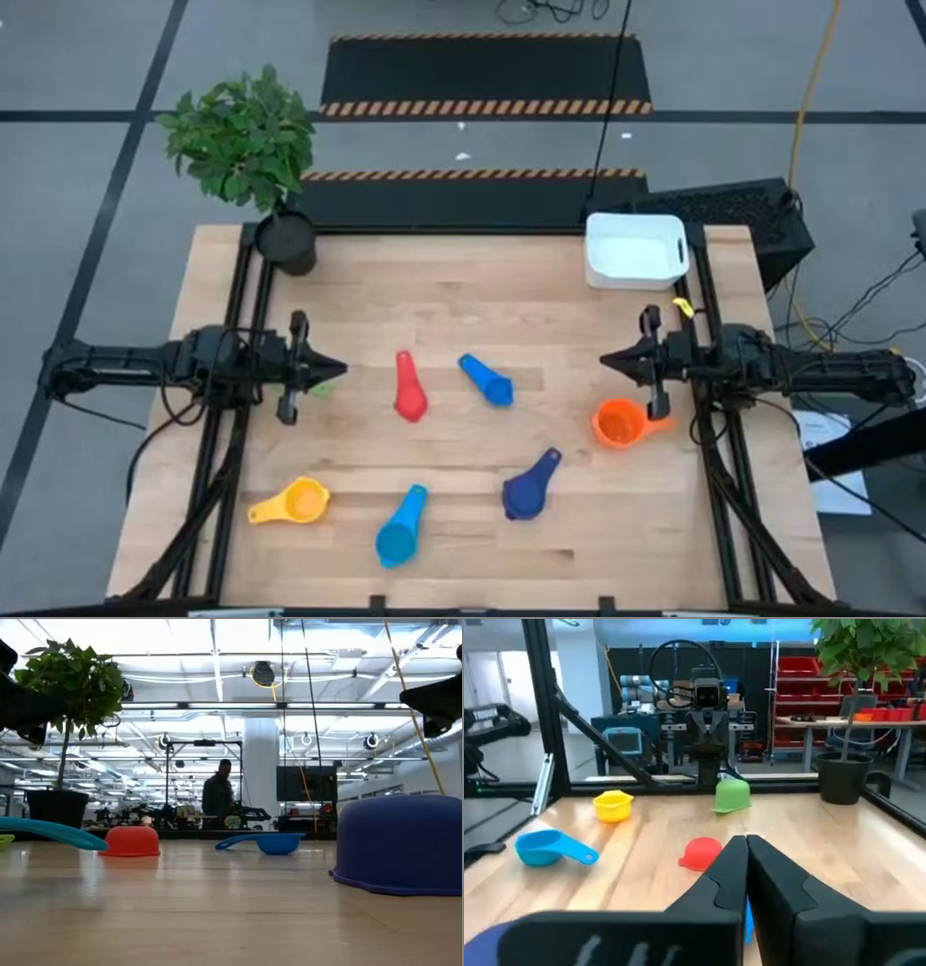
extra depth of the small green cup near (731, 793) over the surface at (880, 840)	142 mm
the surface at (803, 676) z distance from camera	3855 mm
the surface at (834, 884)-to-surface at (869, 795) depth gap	276 mm
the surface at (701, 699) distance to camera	579 mm
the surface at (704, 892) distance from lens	65 mm
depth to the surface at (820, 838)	526 mm
